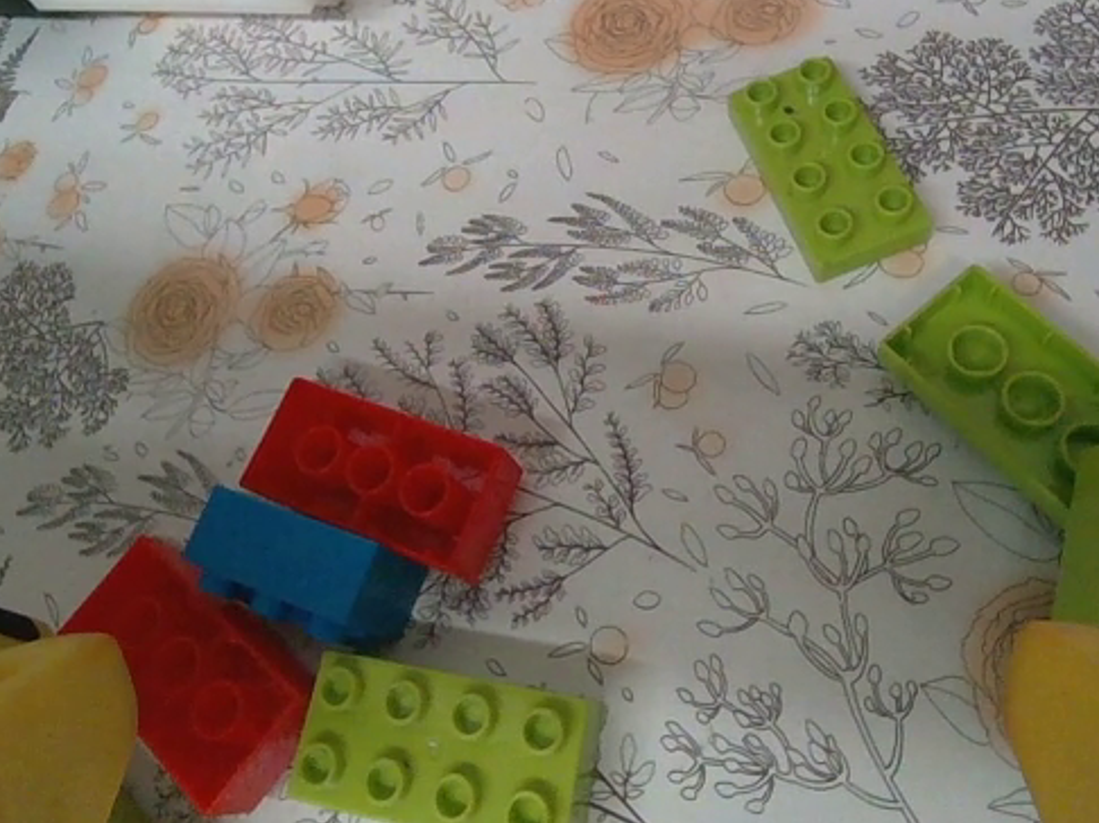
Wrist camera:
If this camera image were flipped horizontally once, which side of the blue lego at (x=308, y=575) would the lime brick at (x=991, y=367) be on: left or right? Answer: Left
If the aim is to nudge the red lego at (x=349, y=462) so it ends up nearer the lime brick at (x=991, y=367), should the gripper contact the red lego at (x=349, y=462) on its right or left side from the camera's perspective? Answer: Left
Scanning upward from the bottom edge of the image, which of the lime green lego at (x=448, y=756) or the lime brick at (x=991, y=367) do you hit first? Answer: The lime green lego
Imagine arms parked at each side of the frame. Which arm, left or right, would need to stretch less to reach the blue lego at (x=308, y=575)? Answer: Left
